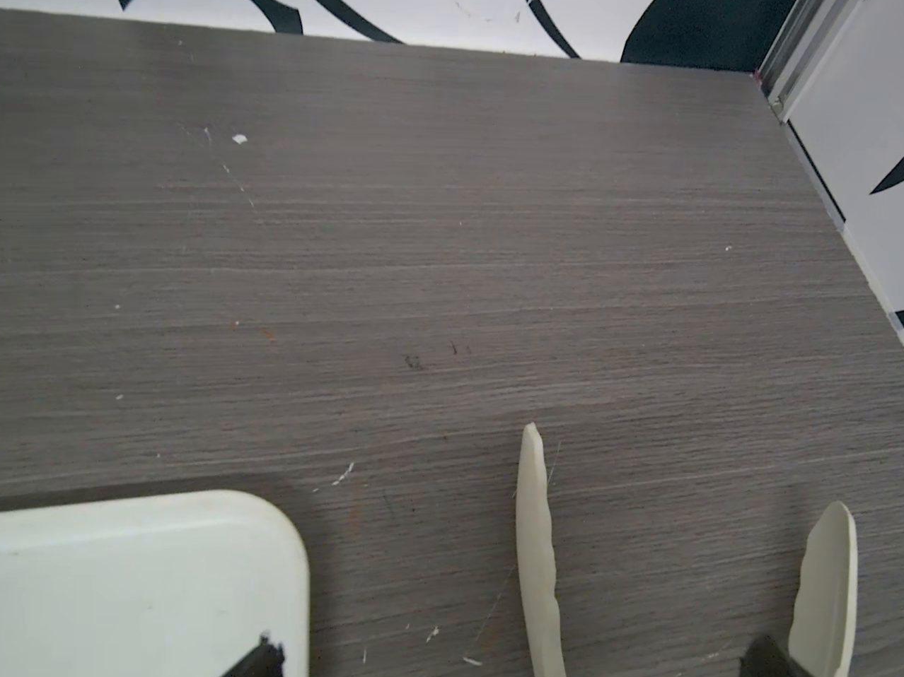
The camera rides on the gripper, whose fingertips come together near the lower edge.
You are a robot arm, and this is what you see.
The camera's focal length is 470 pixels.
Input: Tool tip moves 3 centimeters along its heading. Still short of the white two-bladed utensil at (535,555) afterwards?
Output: yes
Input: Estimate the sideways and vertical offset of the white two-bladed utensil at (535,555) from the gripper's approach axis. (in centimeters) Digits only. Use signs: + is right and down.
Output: [+0.8, +3.9]
